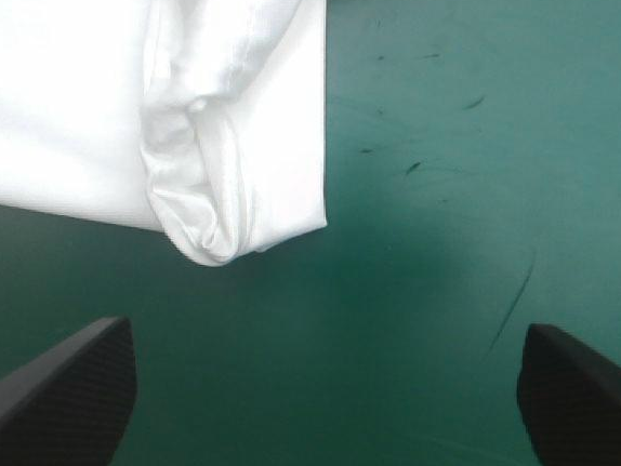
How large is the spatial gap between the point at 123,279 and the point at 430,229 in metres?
0.122

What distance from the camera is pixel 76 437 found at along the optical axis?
0.099 meters

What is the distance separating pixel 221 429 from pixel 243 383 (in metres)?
0.022

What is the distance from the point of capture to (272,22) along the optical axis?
0.193 meters

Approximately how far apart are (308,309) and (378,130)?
75mm

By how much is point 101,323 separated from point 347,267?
11.0 cm

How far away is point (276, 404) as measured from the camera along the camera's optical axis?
217 millimetres

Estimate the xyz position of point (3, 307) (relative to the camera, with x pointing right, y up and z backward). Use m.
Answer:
(-0.122, -0.030, -0.219)

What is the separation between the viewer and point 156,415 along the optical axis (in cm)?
22.1

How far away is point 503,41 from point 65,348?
0.577 feet

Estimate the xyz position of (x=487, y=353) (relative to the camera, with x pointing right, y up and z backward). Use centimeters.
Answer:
(6.9, -4.7, -20.9)

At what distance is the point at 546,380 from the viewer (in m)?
0.109

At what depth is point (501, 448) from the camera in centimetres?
21.3

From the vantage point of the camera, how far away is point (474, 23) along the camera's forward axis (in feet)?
0.641

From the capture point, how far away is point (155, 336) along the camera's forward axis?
8.54 inches

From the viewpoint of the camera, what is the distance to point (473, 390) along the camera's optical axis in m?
0.211

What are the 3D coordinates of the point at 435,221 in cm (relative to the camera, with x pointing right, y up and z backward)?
(4.8, 0.5, -20.5)

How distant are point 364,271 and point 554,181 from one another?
0.261 ft
